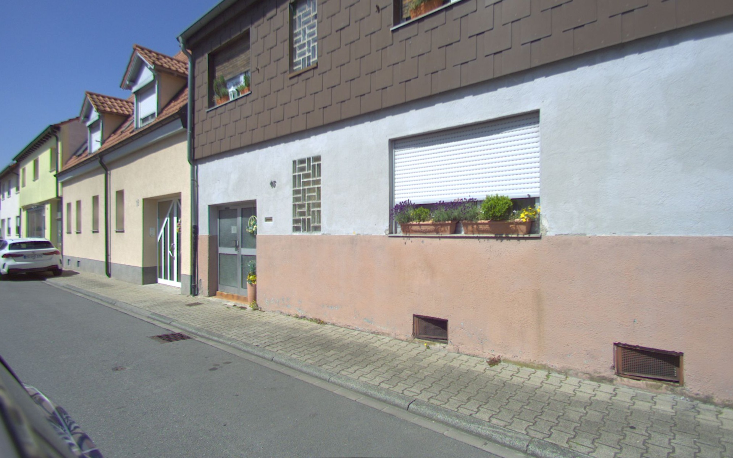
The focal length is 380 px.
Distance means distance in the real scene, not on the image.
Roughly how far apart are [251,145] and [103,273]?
9673 millimetres

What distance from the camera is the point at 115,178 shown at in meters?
12.7

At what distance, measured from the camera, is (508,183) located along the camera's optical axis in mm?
4300

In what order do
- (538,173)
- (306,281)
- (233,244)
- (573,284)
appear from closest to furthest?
(573,284) < (538,173) < (306,281) < (233,244)

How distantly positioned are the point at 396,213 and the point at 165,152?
757cm

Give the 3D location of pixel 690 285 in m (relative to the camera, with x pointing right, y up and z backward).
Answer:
(2.76, -0.47, -3.19)

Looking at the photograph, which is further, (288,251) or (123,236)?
(123,236)

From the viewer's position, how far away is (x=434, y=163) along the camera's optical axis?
495cm

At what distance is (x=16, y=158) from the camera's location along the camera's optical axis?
24654 millimetres

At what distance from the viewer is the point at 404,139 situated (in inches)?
208

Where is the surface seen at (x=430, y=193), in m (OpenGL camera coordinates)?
(0.91, 0.44, -4.96)

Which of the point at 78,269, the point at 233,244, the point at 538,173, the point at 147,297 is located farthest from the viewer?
the point at 78,269

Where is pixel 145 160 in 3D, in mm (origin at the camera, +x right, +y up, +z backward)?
(-6158, 1876, -10882)

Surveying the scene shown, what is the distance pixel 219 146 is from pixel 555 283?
6.94 m

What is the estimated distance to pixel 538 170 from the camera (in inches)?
162

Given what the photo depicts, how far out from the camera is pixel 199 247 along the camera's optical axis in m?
8.88

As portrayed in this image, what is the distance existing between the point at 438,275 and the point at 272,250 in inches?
136

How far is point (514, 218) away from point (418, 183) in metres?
1.40

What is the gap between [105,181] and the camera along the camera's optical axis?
13.0m

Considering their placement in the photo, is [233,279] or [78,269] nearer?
[233,279]

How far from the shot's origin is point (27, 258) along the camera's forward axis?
13.5 meters

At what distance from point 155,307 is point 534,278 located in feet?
32.6
